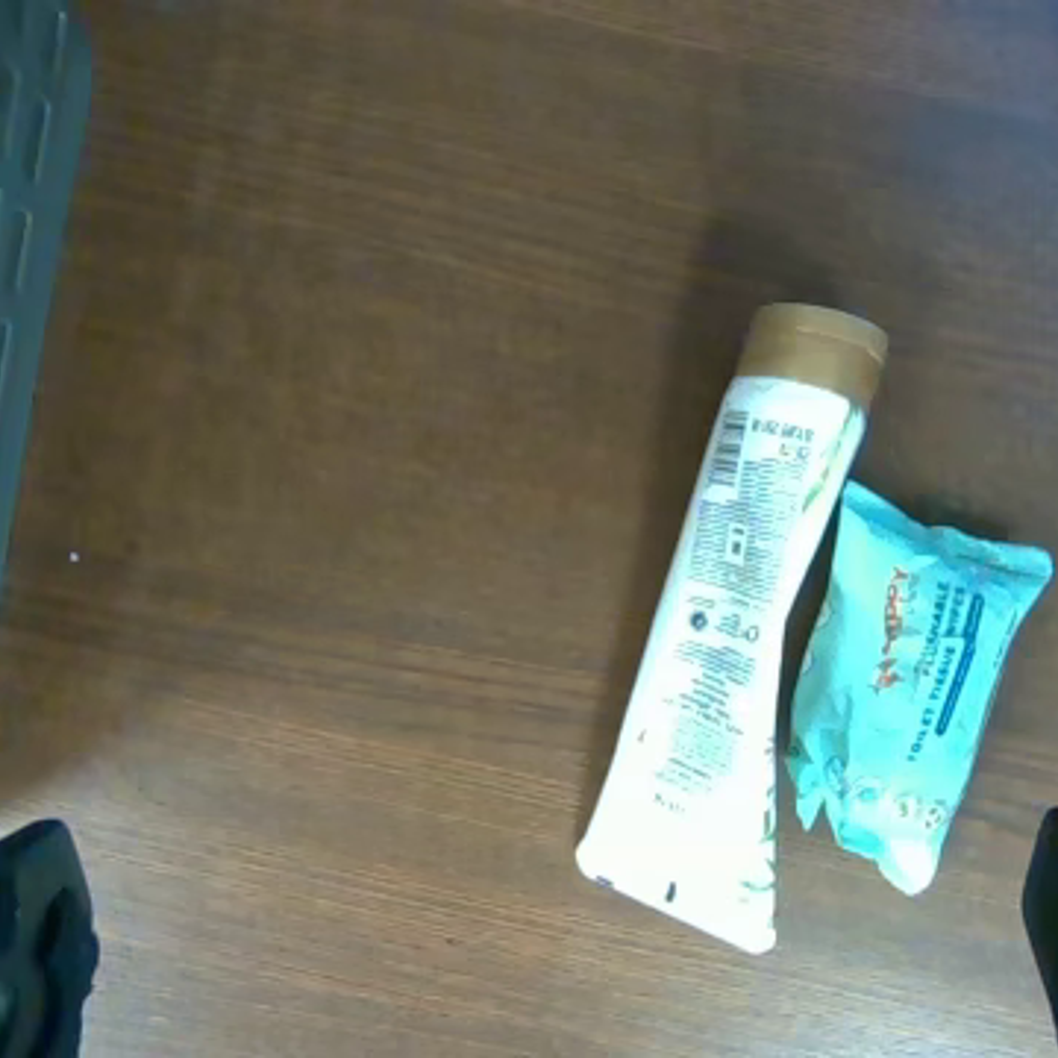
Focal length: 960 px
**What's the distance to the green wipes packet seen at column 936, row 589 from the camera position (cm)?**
About 32.0 cm

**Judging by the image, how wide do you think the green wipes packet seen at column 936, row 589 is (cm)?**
About 6.3 cm

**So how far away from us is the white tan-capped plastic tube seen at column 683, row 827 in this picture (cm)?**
About 32.4 cm

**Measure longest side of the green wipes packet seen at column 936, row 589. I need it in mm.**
About 114 mm

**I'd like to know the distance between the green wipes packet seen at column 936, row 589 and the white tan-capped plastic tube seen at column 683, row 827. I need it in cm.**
About 11.7 cm

